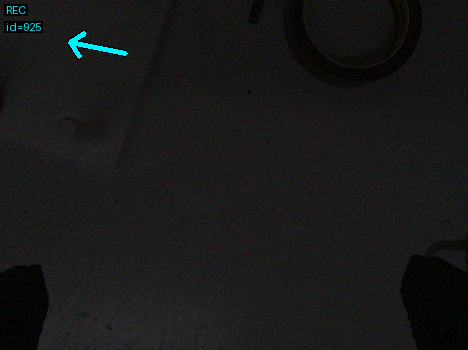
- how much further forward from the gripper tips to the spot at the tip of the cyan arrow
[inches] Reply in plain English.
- The spot at the tip of the cyan arrow: 7.8 in.
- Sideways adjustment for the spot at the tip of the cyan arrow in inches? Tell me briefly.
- Close to 4.2 in left.
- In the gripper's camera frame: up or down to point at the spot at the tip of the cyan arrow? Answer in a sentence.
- Nudge it up.
